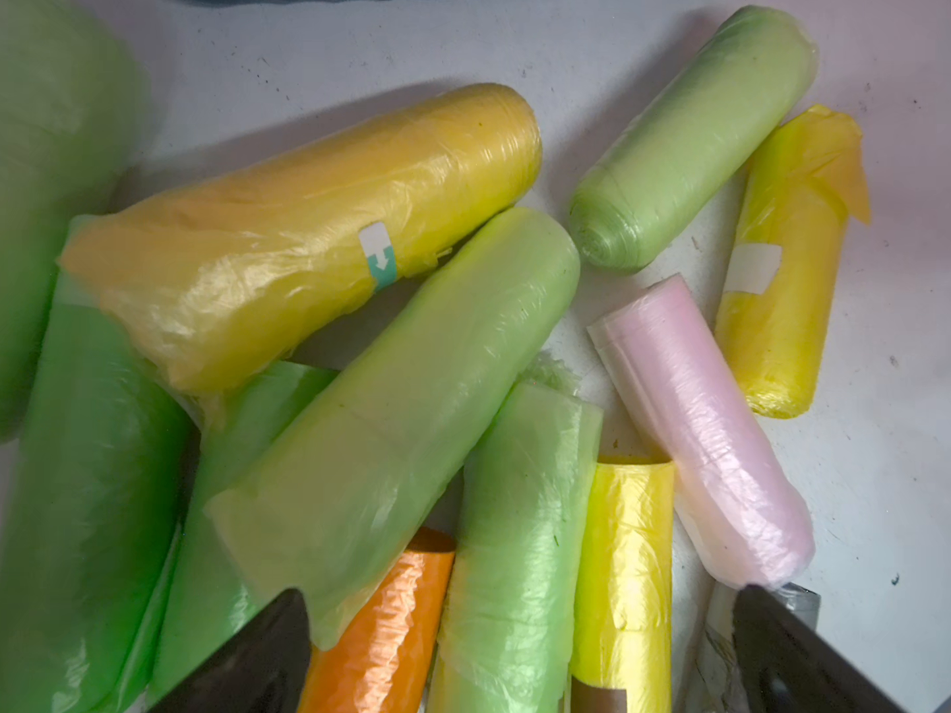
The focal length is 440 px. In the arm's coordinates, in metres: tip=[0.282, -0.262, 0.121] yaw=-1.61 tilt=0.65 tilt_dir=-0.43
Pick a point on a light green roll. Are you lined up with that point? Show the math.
Light green roll: at (498, 681)
Spot straight below the gripper: (463, 535)
Error right in the image ≈ 0.011 m
Error up in the image ≈ -0.044 m
Image right, in the arm's axes = (cos(yaw), sin(yaw)) = (cos(-1.61), sin(-1.61)) = (-0.039, -0.999)
Image up, in the arm's axes = (-sin(yaw), cos(yaw)) = (0.999, -0.039)
Move = error right × image right + error up × image up = 0.011 × (-0.039, -0.999) + (-0.044) × (0.999, -0.039) = (-0.044, -0.009) m
New position = tip + move = (0.282, -0.262) + (-0.044, -0.009) = (0.238, -0.271) m
Distance to move = √((-0.044)² + (-0.009)²) = 0.045 m
Lined up (within 0.02 m)? 0.045 ≥ 0.02, so no
